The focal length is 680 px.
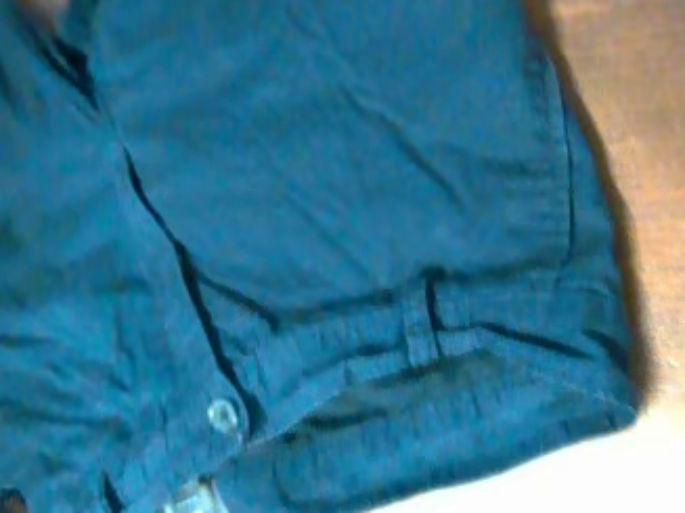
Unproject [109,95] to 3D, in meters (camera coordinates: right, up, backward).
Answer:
(-0.130, 0.090, -0.391)

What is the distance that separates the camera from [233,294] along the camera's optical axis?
0.344m

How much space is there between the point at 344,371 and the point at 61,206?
23.2 cm

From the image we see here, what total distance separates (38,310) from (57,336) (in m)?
0.021

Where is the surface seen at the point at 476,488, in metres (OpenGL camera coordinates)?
(0.056, -0.098, -0.278)

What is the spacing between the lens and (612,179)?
0.268 m

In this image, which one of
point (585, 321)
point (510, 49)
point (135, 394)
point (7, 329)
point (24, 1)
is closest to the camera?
point (585, 321)

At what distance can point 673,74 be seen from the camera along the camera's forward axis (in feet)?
0.861

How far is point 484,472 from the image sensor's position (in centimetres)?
26.8

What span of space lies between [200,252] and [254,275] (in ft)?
0.118

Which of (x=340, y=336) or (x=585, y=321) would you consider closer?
(x=585, y=321)

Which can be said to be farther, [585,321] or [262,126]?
[262,126]

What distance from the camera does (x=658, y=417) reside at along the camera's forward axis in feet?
0.810

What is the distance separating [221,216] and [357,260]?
80 millimetres

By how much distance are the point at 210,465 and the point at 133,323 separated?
98mm

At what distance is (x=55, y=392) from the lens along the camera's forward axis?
41.1 centimetres

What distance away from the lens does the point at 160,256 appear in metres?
0.367

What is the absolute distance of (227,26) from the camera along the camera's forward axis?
347 millimetres

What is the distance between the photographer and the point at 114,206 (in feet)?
1.304

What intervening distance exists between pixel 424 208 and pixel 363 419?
9.8 centimetres

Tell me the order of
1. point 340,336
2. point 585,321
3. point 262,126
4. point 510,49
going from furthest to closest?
point 262,126
point 340,336
point 510,49
point 585,321

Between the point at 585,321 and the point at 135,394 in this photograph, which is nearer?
the point at 585,321

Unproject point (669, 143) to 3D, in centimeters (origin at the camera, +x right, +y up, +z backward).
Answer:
(12.6, 4.3, -25.9)
